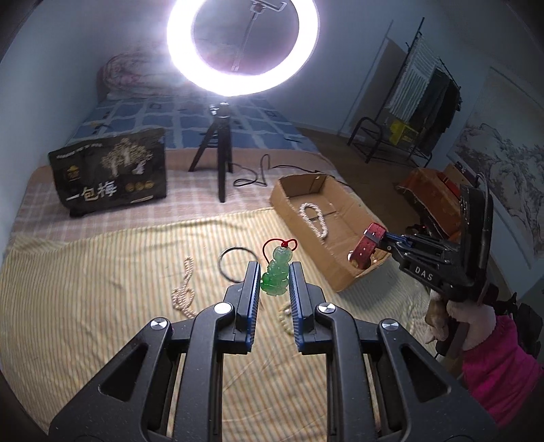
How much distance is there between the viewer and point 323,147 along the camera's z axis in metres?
1.743

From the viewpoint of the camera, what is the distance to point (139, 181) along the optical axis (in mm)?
329

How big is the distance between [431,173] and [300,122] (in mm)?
1370

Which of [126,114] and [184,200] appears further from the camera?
[126,114]

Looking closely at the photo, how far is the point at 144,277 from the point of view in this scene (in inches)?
10.54

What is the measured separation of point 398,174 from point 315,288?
7.791 feet

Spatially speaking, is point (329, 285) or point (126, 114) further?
point (126, 114)

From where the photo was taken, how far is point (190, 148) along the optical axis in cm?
54.2

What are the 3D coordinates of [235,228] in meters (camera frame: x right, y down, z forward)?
(-0.070, 0.026, 0.389)

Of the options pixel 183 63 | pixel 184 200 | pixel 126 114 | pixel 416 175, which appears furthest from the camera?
pixel 416 175

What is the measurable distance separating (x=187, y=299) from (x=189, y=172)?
12.17 inches

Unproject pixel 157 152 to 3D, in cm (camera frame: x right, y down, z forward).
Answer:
(-20.7, -11.2, 32.4)

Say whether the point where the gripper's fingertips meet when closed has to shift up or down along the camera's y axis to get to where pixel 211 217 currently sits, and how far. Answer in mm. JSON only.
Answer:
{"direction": "up", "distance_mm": 30}

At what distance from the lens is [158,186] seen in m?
0.363

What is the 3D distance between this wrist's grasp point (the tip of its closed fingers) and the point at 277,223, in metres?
0.305

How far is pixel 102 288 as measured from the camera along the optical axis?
224 mm

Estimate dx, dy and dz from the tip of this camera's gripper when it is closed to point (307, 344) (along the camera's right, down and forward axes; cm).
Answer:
(1.2, 1.1, -6.8)

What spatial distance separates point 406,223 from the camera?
4.229ft

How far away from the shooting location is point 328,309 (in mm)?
75

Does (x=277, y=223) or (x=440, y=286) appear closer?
(x=440, y=286)

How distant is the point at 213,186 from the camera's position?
1.510 ft

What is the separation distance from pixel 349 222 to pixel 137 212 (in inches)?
18.53

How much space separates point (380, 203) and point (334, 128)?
1143 millimetres

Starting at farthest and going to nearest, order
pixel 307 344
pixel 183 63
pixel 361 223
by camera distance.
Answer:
pixel 361 223, pixel 183 63, pixel 307 344

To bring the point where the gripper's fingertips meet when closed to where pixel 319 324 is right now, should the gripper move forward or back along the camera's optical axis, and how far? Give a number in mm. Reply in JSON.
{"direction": "back", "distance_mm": 59}

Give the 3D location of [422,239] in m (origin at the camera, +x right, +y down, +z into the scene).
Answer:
(0.190, 0.031, 0.215)

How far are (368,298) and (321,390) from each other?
20.5 centimetres
